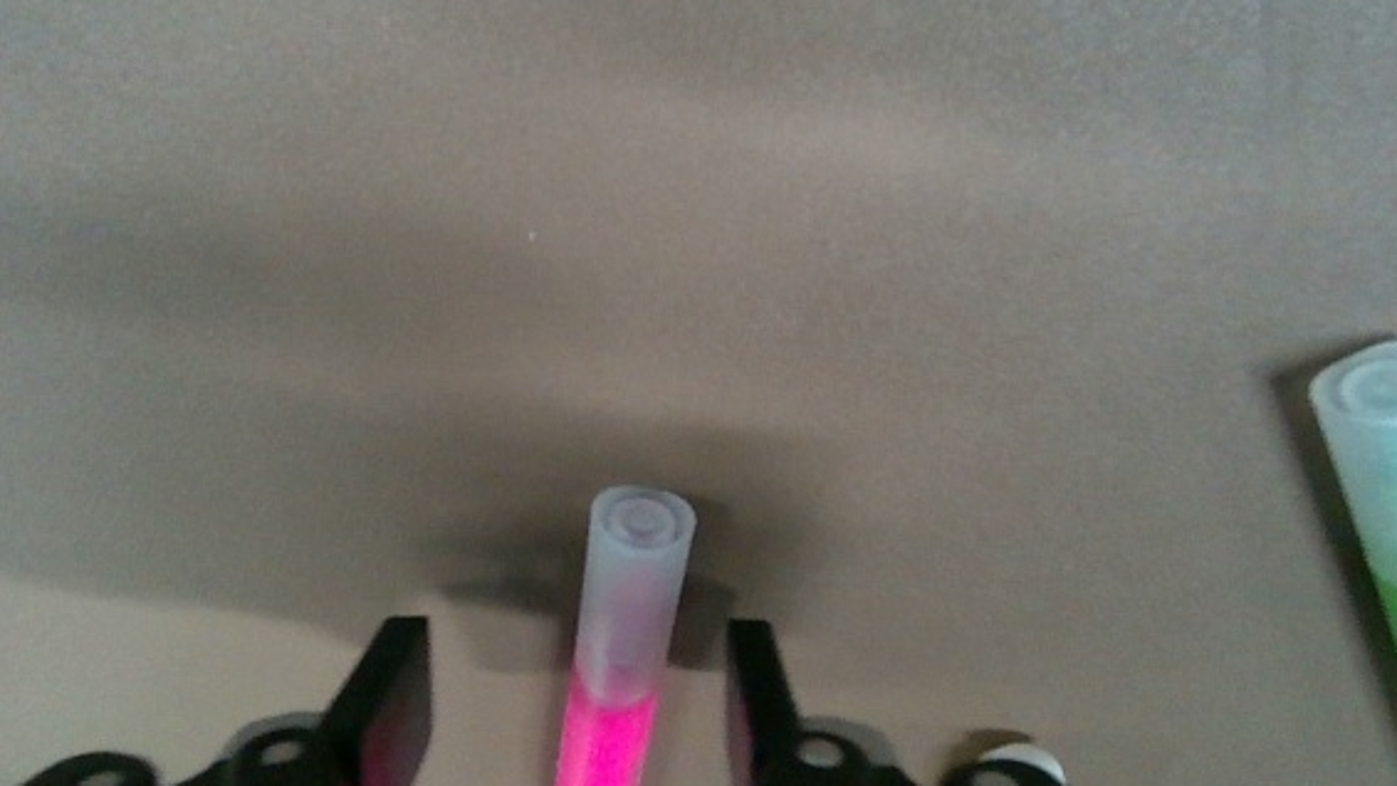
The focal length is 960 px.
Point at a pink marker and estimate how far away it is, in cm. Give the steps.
Position in the image: (609, 735)
Edges: (564, 704), (657, 717)
Size in the image = sqrt((657 - 564)^2 + (717 - 704)^2) = 94 px
Actual size: about 1.6 cm
Distance from the camera = focal length * actual size / size in the image = 960 * 1.6 / 94 = 16.3 cm
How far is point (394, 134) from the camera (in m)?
0.120
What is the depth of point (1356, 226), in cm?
11.6
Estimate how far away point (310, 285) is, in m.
0.132
